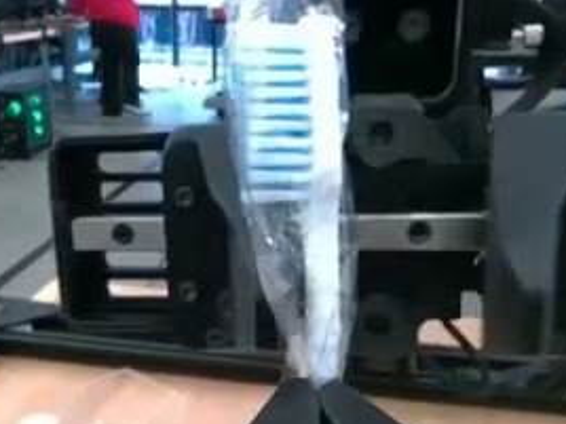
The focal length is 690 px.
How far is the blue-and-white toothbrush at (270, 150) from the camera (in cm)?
10.5
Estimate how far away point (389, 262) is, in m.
0.190
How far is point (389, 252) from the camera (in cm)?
18.8
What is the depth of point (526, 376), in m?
0.572
